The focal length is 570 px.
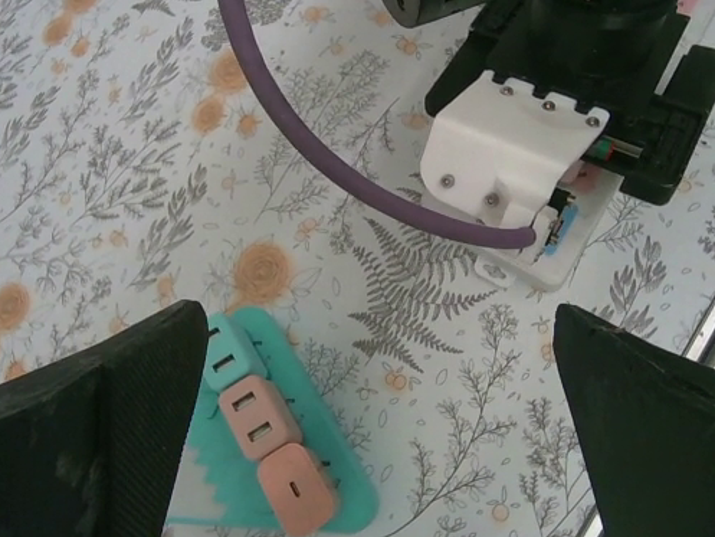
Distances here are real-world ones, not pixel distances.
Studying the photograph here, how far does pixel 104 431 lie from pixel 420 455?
276 mm

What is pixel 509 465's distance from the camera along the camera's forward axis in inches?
13.05

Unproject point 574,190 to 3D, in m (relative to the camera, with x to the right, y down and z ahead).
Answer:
(0.129, -0.046, 0.327)

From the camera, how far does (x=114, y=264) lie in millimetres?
441

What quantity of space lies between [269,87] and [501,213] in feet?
0.374

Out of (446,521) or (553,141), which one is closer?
(553,141)

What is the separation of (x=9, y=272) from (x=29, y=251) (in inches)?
0.96

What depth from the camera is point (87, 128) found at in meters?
0.480

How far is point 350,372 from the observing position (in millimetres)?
370

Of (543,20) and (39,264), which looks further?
(39,264)

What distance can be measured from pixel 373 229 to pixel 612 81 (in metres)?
0.186

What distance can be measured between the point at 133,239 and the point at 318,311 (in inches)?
6.55

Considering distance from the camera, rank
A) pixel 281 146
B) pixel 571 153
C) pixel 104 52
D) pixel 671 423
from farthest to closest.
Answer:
pixel 104 52 > pixel 281 146 > pixel 571 153 > pixel 671 423

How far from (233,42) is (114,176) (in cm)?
35.1

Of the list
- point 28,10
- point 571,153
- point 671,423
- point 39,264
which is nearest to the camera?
point 671,423

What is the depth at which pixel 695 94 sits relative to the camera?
0.262 meters

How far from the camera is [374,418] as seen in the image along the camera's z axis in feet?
1.178

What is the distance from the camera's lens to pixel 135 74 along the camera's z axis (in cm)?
47.9

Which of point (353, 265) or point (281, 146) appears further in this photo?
point (281, 146)

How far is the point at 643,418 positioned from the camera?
9.7 cm

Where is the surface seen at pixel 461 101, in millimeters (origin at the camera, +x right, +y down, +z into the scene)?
(44, -70, 233)

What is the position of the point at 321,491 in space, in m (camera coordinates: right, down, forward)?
(-0.018, 0.110, 0.284)

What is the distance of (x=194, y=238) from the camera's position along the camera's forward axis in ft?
1.395
